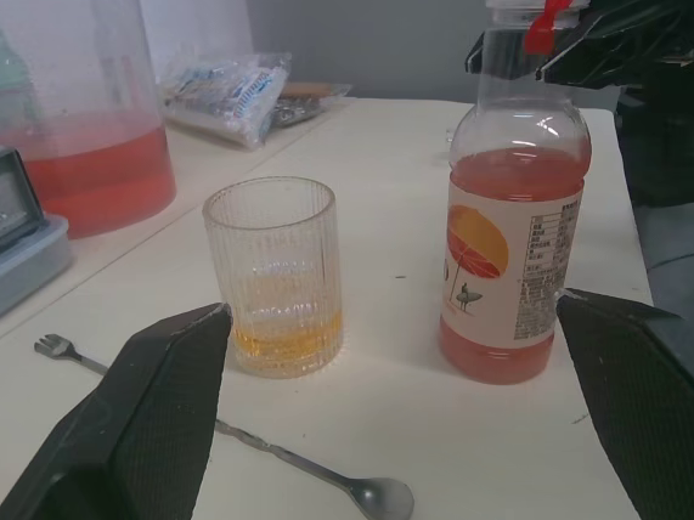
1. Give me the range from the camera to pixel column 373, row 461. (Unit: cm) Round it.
Approx. 22 centimetres
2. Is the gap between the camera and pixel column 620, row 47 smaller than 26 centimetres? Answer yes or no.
Yes
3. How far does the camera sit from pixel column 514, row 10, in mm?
Approx. 187 millimetres
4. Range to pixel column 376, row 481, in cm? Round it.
Approx. 20 centimetres
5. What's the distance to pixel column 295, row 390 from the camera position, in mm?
Approx. 258 millimetres
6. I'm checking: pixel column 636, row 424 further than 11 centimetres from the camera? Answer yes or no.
No
